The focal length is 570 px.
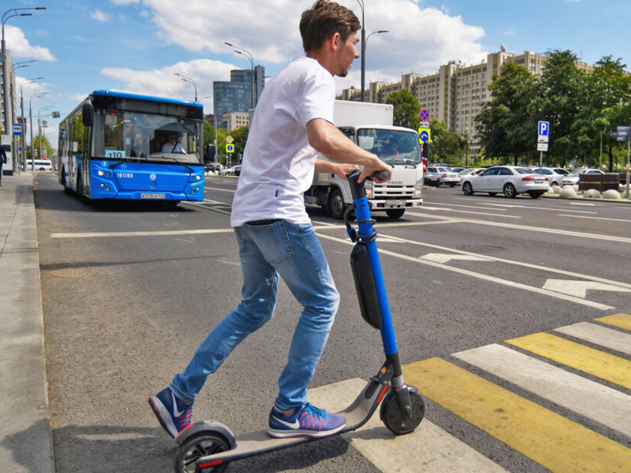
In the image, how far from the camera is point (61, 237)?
9.66m

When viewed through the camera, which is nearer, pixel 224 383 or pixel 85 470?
pixel 85 470

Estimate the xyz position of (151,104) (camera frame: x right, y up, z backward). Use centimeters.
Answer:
(-399, 321, -1395)

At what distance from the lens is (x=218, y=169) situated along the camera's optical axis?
71.7 metres

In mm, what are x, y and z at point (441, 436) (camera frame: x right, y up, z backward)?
(594, -940, -2695)

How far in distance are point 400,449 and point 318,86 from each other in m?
1.61

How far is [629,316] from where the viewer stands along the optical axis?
4.86 metres

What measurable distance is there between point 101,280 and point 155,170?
26.5ft

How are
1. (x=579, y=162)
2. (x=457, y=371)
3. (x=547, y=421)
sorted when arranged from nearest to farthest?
(x=547, y=421) < (x=457, y=371) < (x=579, y=162)

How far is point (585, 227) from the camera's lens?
1204cm

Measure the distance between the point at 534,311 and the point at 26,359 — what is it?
13.1ft

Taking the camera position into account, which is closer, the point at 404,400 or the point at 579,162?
the point at 404,400

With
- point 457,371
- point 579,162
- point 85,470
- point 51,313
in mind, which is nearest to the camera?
point 85,470

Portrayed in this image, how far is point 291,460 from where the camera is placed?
8.20 feet

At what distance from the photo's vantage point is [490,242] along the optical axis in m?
9.75

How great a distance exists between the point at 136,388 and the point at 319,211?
41.2ft

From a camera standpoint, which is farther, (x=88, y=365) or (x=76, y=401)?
(x=88, y=365)

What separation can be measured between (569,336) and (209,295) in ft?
10.6

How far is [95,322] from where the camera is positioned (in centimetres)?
464

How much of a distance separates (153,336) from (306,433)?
7.17ft

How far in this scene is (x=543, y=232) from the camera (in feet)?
36.8

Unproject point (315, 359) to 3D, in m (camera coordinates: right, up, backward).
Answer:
(0.00, -0.52, -2.43)

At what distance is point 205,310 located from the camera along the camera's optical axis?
5.01m
